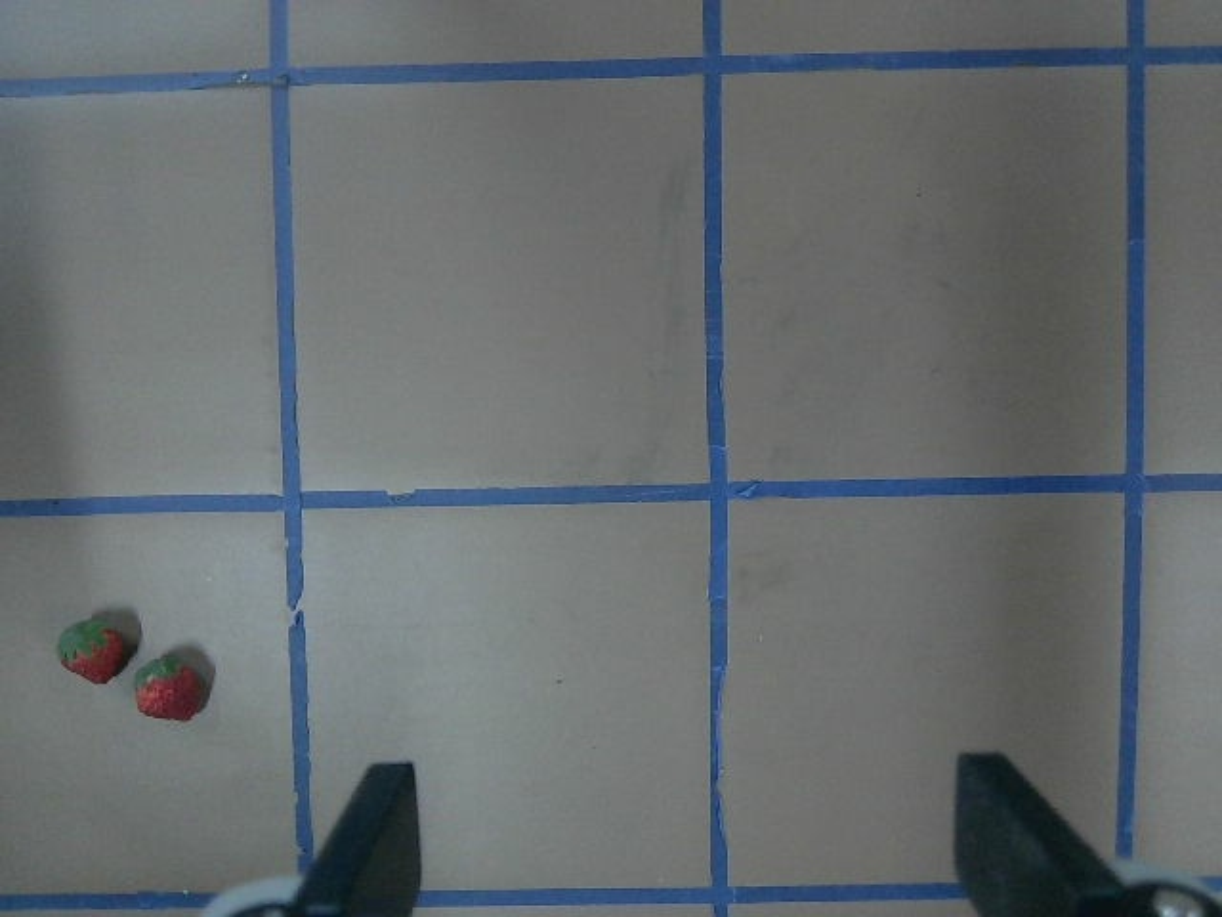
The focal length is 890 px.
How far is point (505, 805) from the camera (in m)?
0.514
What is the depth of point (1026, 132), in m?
0.485
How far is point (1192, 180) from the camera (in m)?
0.485
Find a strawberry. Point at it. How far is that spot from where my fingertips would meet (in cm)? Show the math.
Where the fingertips would meet: at (680, 781), depth ≈ 16.0 cm
Strawberry: at (96, 650), depth ≈ 48.5 cm
Ahead = object depth - fingertip depth = 48.5 - 16.0 = 32.5 cm
Right of the fingertips ≈ -29.6 cm
Down from the fingertips ≈ 4.6 cm
Distance = √(ahead² + right² + down²) = √(32.5² + (-29.6)² + 4.6²) = 44.2 cm
